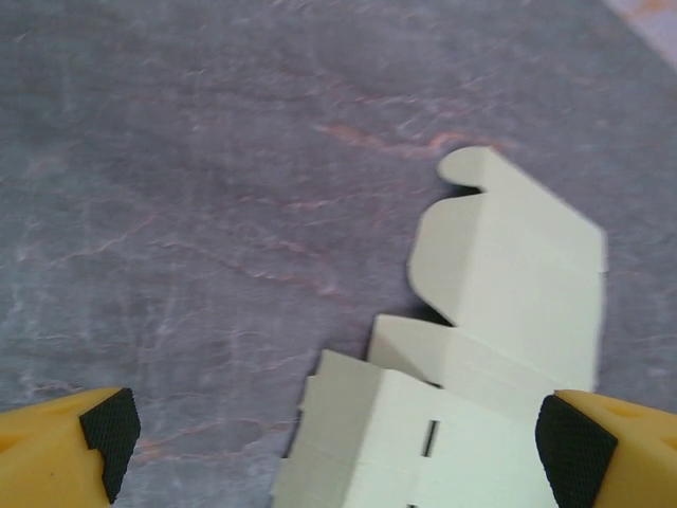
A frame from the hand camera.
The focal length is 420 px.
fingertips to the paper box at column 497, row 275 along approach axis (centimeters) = 18.3
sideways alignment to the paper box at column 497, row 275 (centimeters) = 10.9 to the right
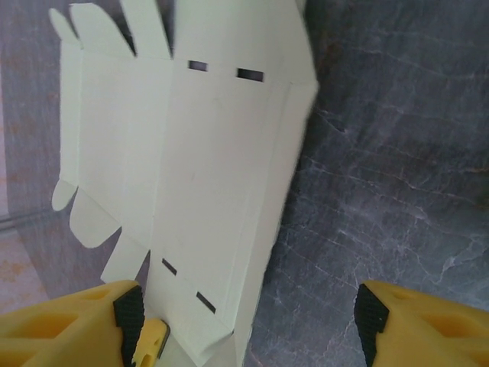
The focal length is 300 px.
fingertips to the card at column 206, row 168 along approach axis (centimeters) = 10.7
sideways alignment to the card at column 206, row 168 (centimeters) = 2.7 to the left
